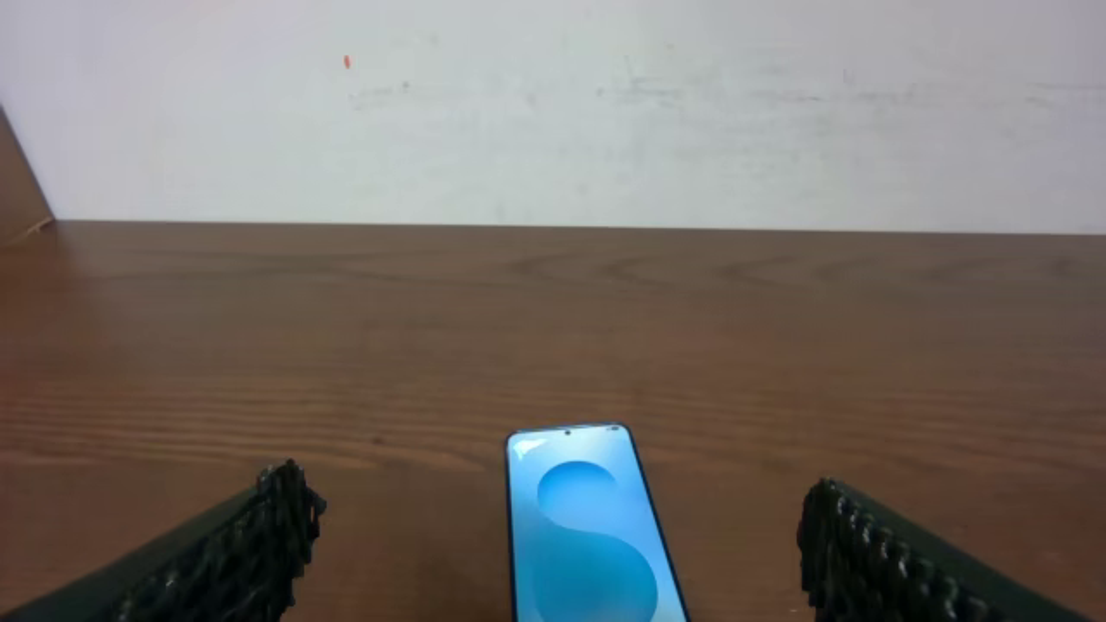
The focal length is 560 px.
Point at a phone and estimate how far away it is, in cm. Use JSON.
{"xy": [593, 576], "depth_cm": 25.6}
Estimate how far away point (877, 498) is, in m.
0.306
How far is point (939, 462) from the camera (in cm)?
32.9
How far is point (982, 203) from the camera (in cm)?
60.8
